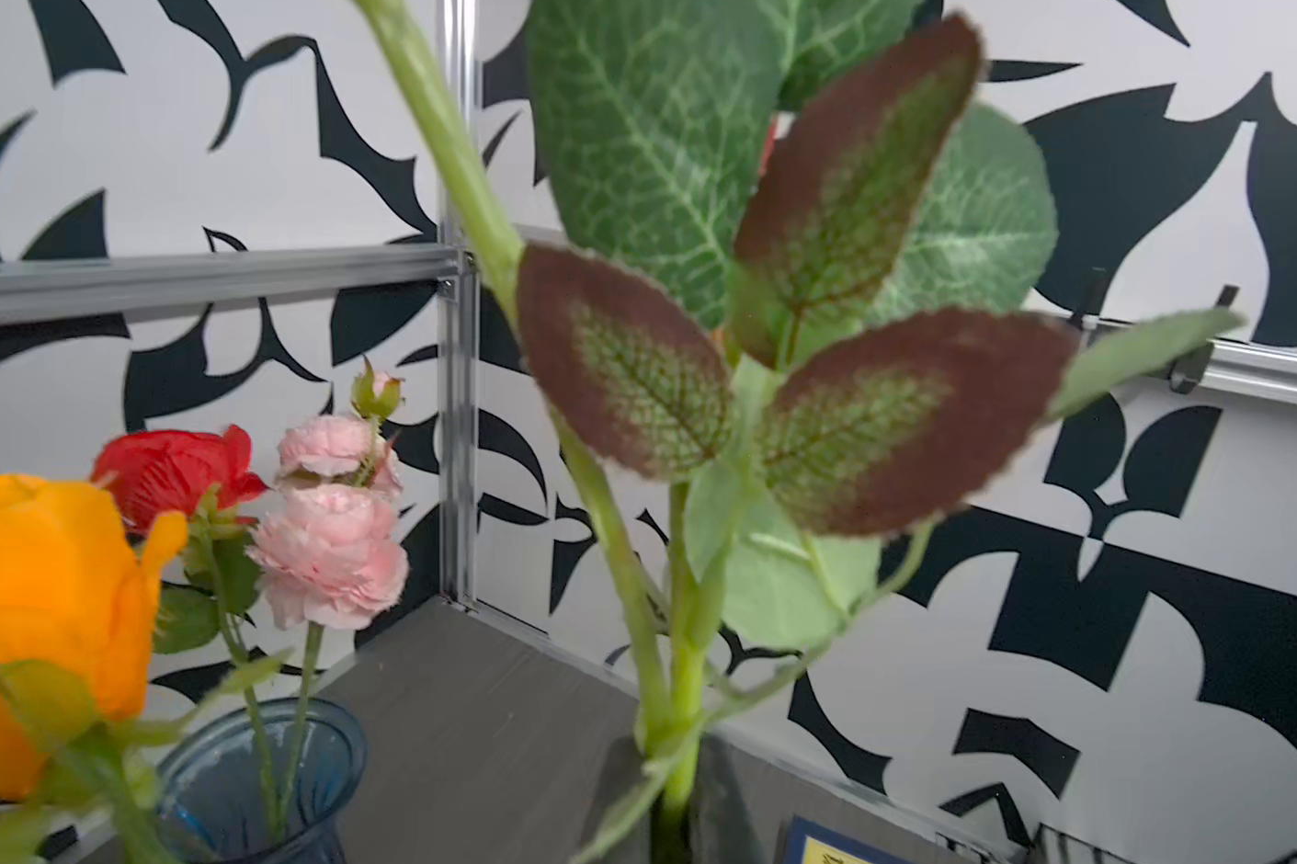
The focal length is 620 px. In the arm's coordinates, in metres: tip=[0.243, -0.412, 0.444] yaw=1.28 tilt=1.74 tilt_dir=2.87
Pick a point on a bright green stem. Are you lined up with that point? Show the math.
Bright green stem: at (300, 732)
Spot straight below the gripper: (656, 782)
Error right in the picture ≈ -0.180 m
Error up in the picture ≈ 0.210 m
Picture right, in the arm's axes = (cos(yaw), sin(yaw)) = (cos(1.28), sin(1.28)) = (0.287, 0.958)
Picture up, in the arm's axes = (-sin(yaw), cos(yaw)) = (-0.958, 0.287)
Move = error right × picture right + error up × picture up = -0.180 × (0.287, 0.958) + 0.210 × (-0.958, 0.287) = (-0.253, -0.112) m
Goal = tip + move = (0.243, -0.412) + (-0.253, -0.112) = (-0.010, -0.524) m
Distance to move = √((-0.253)² + (-0.112)²) = 0.277 m
Lined up (within 0.02 m)? 0.277 ≥ 0.02, so no
